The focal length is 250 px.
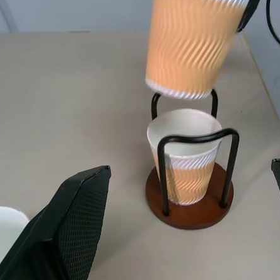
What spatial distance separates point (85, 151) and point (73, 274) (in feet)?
0.97

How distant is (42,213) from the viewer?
0.07 metres

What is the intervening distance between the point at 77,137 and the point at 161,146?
0.20 metres

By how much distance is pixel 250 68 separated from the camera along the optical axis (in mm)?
466

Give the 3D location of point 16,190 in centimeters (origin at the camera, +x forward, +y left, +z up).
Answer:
(32.9, 15.7, -6.5)

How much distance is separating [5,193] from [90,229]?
29.5 centimetres

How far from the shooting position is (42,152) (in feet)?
1.21

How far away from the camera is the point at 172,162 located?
0.736ft

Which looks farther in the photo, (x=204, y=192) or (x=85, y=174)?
(x=204, y=192)

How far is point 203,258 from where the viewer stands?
243mm

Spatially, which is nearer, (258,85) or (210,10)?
(210,10)

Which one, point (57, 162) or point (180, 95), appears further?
point (57, 162)

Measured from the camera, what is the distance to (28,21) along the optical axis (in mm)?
832

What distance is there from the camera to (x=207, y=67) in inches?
7.34

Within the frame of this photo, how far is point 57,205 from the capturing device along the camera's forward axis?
69 millimetres

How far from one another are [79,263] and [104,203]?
1.10 inches

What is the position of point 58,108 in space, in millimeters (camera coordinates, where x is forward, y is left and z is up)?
(437, 138, 54)
